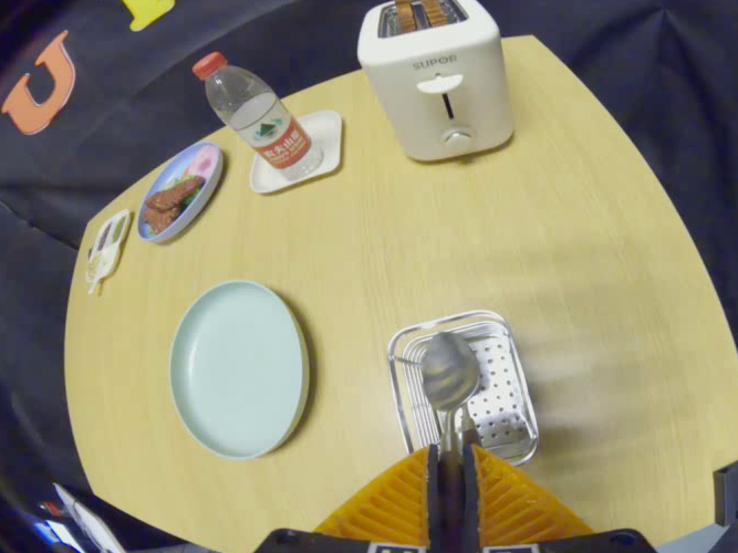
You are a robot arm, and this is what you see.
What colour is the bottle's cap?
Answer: The bottle's cap is red.
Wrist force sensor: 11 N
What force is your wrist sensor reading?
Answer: My wrist force sensor reads 11 N.
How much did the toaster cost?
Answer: I can't tell what the toaster cost from a photo.
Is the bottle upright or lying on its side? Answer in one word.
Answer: Upright
which one is more distant the pale green plate near x=240, y=368 or the spot at pixel x=299, y=528
Answer: Looking at the pale green plate near x=240, y=368 and the spot at pixel x=299, y=528, the one further back is the pale green plate near x=240, y=368.
